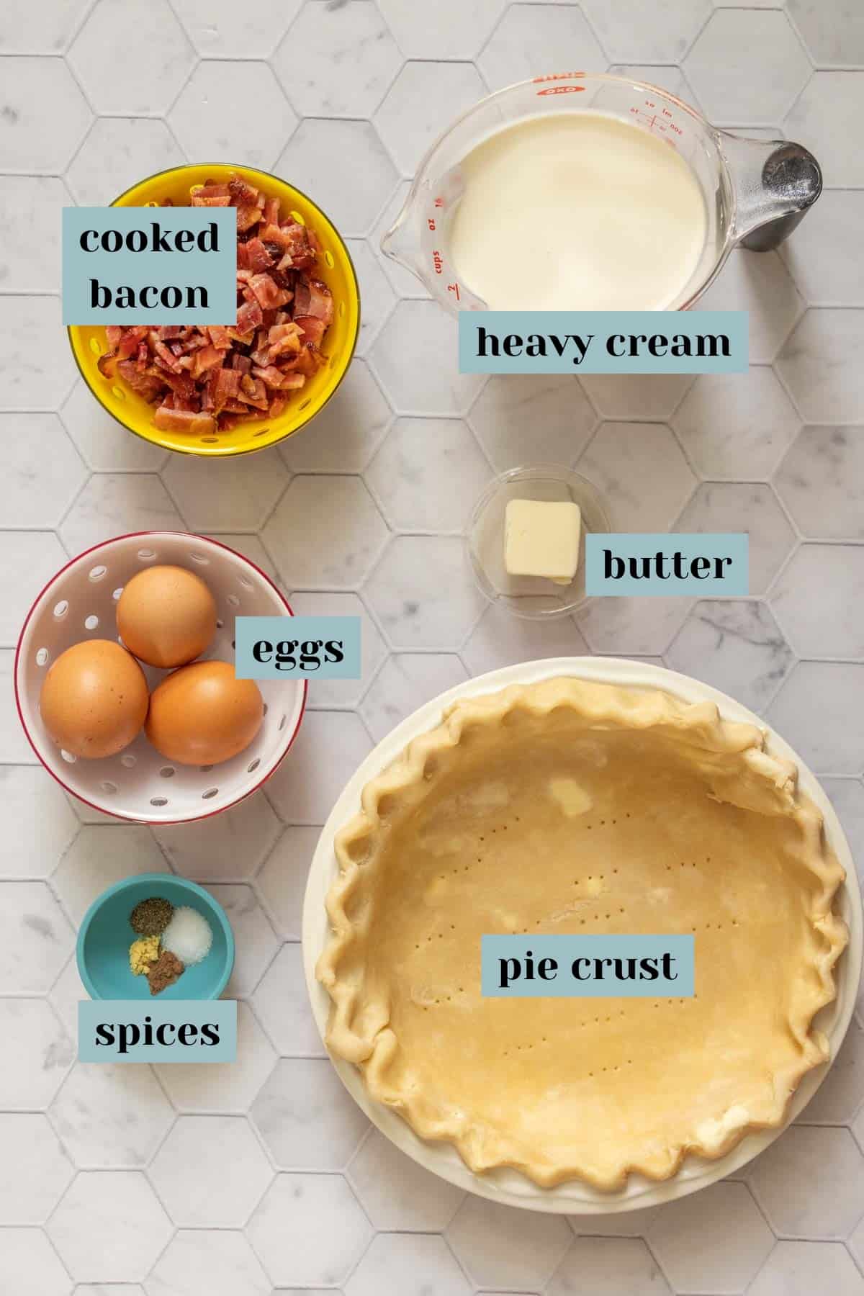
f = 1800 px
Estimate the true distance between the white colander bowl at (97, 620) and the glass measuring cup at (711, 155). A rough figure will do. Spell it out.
Thirty-six centimetres.

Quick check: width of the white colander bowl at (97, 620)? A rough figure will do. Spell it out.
Fourteen centimetres.

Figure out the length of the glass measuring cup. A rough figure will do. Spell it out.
Nineteen centimetres.

